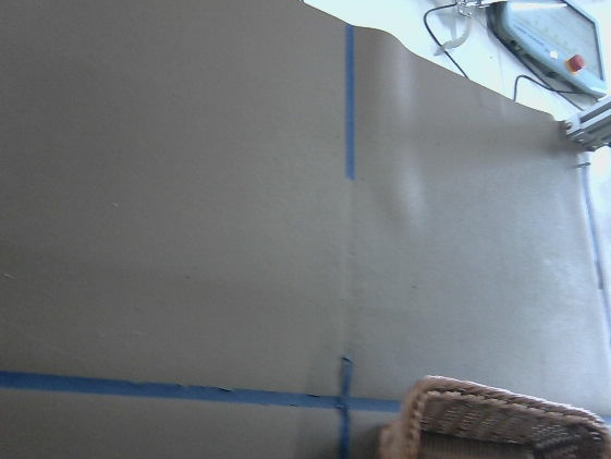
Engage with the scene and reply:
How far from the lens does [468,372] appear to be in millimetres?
483

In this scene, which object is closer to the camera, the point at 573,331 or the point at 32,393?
the point at 32,393

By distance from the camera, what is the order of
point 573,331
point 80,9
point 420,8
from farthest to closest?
point 420,8, point 573,331, point 80,9

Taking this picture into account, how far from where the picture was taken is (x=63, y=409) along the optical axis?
1.003 ft

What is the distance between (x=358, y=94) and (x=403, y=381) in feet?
0.96

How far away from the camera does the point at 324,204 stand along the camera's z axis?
1.516 ft

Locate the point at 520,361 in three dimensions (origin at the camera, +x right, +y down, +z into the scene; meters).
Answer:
(0.224, 0.138, 0.526)

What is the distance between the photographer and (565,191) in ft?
2.23

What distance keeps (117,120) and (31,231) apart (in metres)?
0.11

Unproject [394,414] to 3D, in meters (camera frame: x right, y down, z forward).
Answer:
(0.075, 0.155, 0.421)

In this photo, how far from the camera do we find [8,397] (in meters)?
0.29

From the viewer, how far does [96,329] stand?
330 mm

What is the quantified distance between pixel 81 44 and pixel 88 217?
143 millimetres

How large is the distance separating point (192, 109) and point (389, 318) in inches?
9.84

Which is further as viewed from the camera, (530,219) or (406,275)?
(530,219)

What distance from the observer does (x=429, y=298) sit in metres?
0.49

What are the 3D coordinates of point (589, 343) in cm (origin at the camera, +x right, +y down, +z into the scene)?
(33.7, 13.6, 59.8)

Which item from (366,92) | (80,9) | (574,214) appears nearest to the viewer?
(80,9)

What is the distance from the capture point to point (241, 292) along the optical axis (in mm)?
391

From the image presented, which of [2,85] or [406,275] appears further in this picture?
[406,275]

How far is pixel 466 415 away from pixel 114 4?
1.458ft

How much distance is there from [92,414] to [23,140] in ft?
0.62

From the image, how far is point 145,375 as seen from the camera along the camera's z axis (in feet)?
1.10
